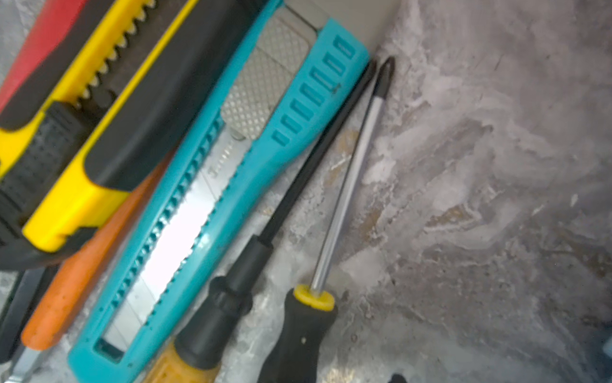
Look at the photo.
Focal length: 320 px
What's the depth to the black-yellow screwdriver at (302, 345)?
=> ~10.0 centimetres
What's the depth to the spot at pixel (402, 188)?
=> ~10.8 centimetres
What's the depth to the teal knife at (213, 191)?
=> ~11.0 centimetres
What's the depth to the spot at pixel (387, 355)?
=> ~11.1 centimetres
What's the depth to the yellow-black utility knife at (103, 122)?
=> ~8.9 centimetres
